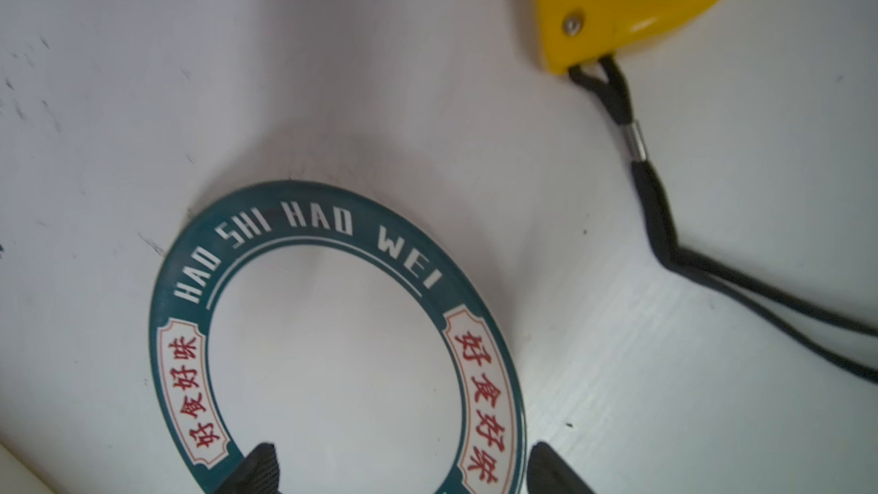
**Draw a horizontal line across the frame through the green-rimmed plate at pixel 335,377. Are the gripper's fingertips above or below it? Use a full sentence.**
The gripper's fingertips appear below the green-rimmed plate at pixel 335,377 in the frame.

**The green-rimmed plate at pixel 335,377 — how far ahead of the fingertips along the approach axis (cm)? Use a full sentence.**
For the fingertips to be even with the green-rimmed plate at pixel 335,377, the arm must advance 6 cm.

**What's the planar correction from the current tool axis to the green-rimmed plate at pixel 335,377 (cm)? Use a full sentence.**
To line the gripper up with the green-rimmed plate at pixel 335,377 in its own frame, it should move 3 cm to the left and 3 cm down.

